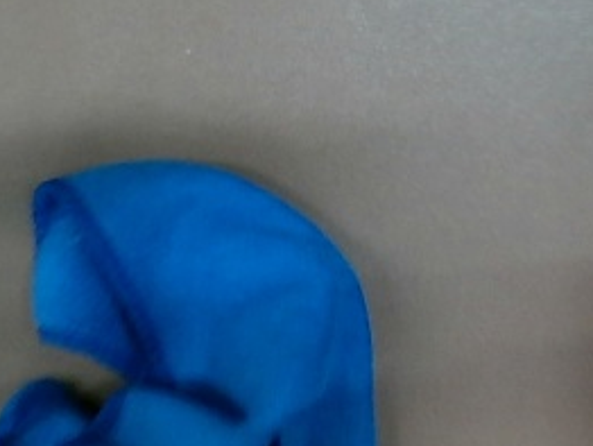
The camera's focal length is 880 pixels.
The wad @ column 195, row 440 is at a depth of 24.3 cm.
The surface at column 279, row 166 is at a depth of 27.1 cm.
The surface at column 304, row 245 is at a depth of 25.2 cm.
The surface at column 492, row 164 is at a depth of 27.0 cm.
